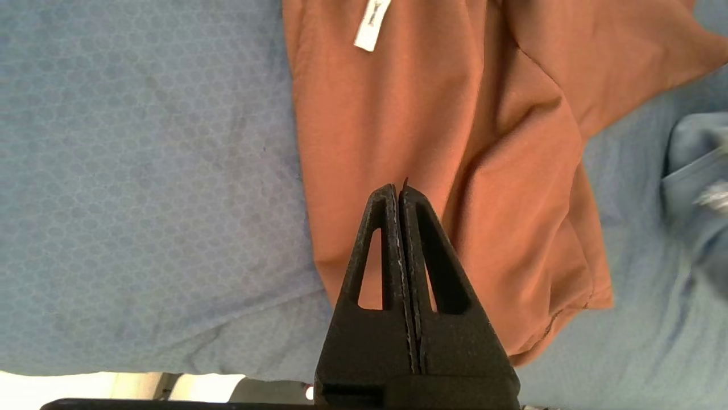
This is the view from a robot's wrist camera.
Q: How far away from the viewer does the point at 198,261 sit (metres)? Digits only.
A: 0.228
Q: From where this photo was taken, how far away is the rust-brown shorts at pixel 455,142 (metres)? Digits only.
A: 0.241
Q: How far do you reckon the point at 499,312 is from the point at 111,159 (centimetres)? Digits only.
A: 29.2
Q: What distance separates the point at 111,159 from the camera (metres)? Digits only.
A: 0.200
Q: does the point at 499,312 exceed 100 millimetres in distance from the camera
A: yes
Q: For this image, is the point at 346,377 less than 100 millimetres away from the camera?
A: yes
